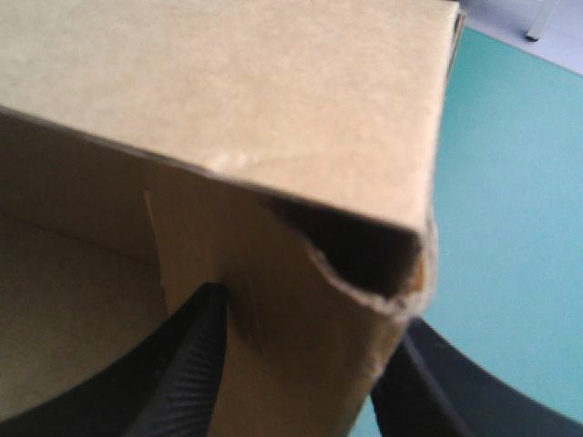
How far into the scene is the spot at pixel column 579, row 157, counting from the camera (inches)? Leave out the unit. 13.9
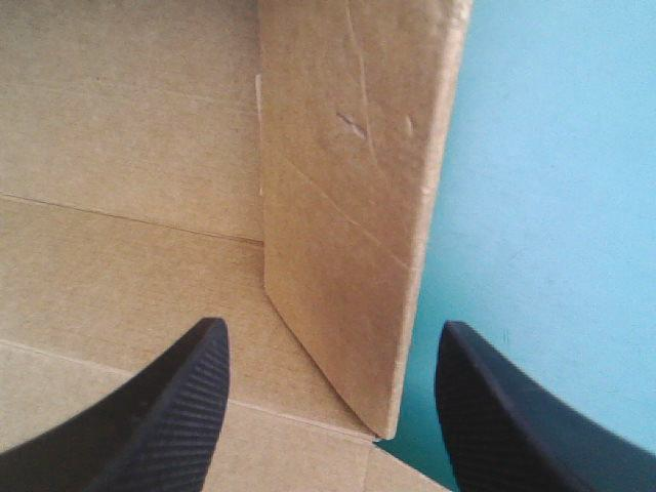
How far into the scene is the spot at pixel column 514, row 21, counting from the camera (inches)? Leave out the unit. 11.2
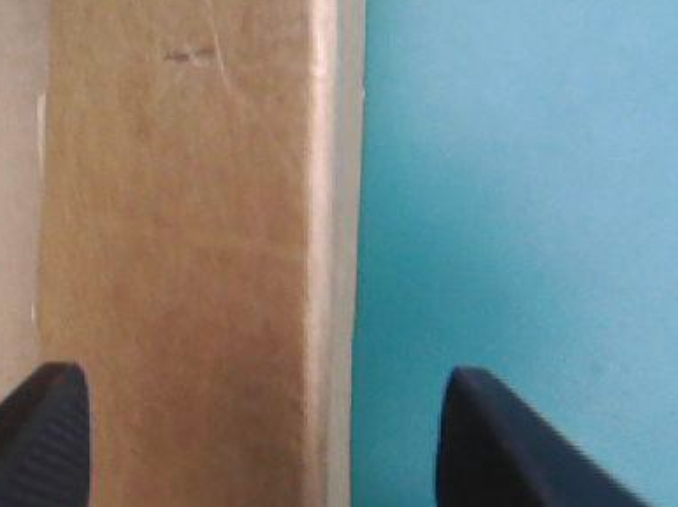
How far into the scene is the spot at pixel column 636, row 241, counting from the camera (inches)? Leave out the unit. 9.0
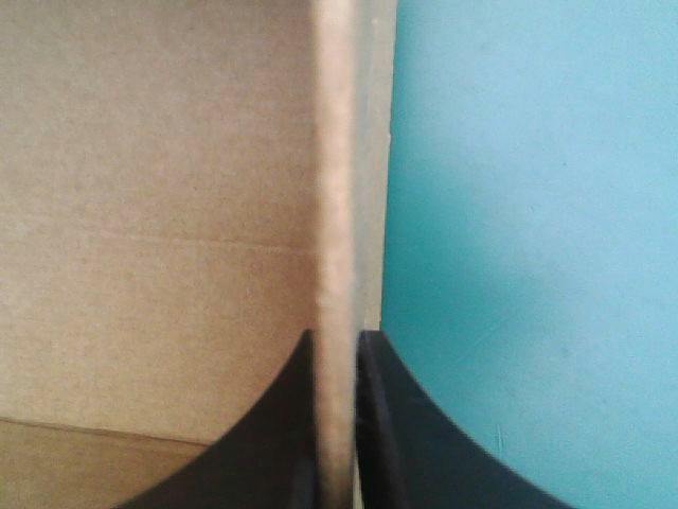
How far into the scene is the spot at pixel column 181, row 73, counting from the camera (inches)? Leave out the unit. 7.2
